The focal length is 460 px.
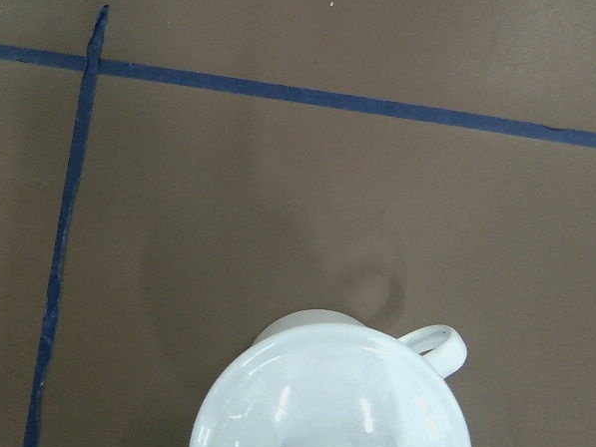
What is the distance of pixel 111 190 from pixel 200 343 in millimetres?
114

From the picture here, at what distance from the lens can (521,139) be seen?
0.30m

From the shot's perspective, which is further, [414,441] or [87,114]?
[87,114]

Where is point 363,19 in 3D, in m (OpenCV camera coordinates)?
(0.042, -0.131, 0.300)

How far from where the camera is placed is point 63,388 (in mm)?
298

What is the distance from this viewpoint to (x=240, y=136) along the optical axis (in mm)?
299

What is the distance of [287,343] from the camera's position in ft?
0.56

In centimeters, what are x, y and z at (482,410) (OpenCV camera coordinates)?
(11.9, 12.0, 29.4)

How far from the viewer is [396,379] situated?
0.17 metres

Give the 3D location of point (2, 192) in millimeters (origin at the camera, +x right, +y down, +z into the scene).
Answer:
(-191, -20, 301)

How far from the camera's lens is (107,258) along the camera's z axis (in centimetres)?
29.9

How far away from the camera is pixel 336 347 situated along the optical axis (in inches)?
6.69

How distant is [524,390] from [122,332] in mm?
261

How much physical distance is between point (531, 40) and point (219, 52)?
7.94 inches

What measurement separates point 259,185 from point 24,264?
0.16 meters

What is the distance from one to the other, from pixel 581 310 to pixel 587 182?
0.272ft

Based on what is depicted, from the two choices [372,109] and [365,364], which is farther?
[372,109]

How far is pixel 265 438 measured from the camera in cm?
16.6

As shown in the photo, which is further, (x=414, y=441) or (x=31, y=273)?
(x=31, y=273)

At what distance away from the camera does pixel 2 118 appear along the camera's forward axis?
0.30 metres

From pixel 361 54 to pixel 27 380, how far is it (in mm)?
301
